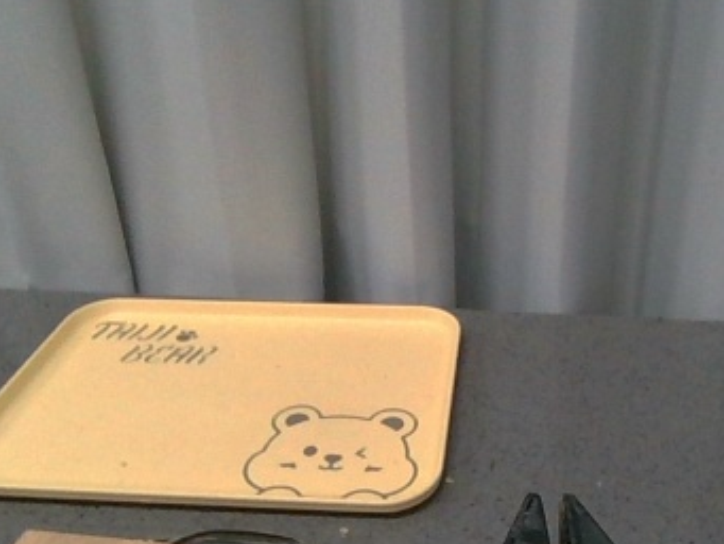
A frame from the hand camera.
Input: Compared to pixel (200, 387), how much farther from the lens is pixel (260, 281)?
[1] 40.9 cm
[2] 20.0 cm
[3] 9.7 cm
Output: [3] 9.7 cm
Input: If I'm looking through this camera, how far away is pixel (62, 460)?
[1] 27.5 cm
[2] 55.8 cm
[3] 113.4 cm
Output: [2] 55.8 cm
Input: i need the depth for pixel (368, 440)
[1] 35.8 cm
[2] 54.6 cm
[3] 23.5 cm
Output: [2] 54.6 cm
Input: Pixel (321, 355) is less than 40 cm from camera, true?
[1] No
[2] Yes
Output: [1] No
